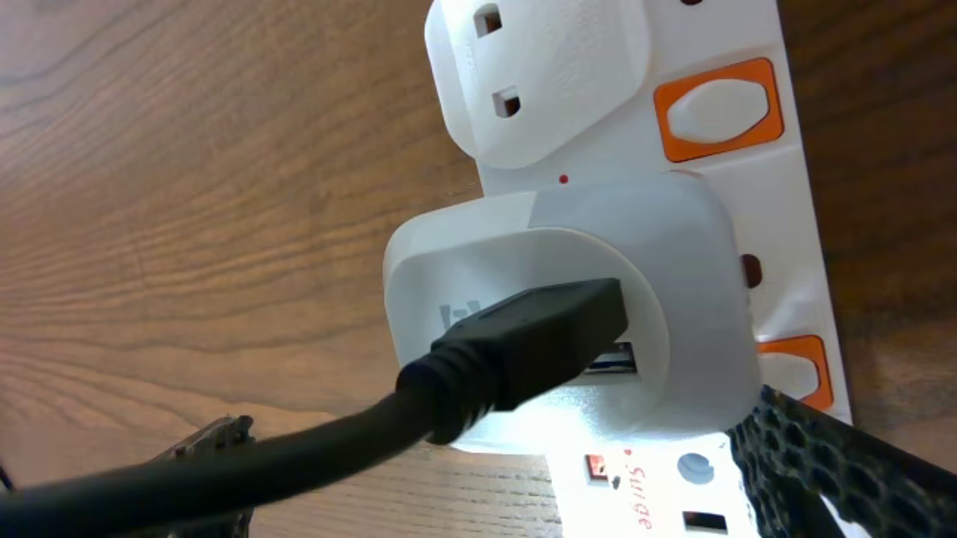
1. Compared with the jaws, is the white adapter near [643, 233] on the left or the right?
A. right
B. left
A.
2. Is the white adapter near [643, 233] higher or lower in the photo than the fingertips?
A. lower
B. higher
B.
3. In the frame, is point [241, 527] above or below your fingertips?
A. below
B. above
A.
